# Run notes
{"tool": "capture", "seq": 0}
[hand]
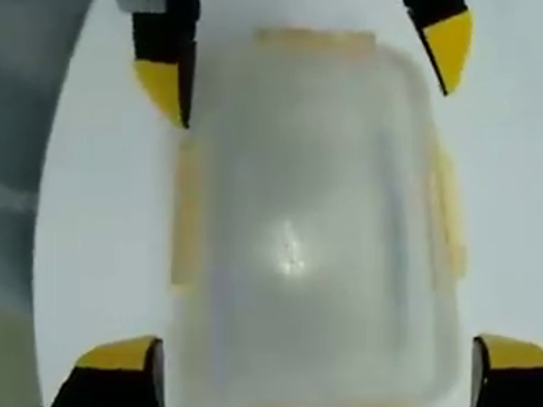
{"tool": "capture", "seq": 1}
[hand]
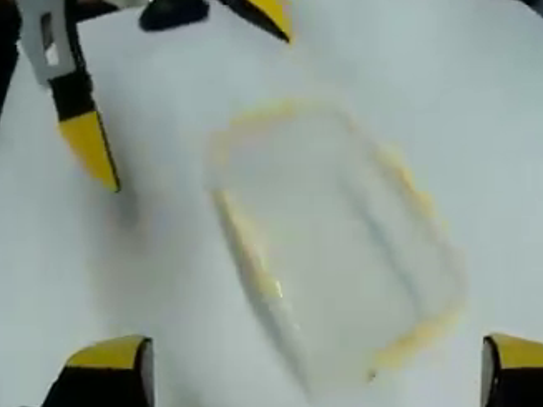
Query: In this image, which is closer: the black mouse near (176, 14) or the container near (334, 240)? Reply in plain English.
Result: The container is the nearer one.
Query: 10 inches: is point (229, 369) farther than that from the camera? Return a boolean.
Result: false
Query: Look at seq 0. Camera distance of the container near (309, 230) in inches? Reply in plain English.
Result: Roughly 8.1 inches.
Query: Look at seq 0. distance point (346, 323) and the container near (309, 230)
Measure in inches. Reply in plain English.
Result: It's about 2.3 inches.
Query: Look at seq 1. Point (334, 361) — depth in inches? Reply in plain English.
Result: Maybe 8.5 inches.
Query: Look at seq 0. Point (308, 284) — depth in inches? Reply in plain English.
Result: Its depth is about 7.8 inches.
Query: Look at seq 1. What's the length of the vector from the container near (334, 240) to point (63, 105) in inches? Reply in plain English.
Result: 8.2 inches or so.
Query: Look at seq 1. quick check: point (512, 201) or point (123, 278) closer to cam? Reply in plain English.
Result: Point (123, 278) sits closer.
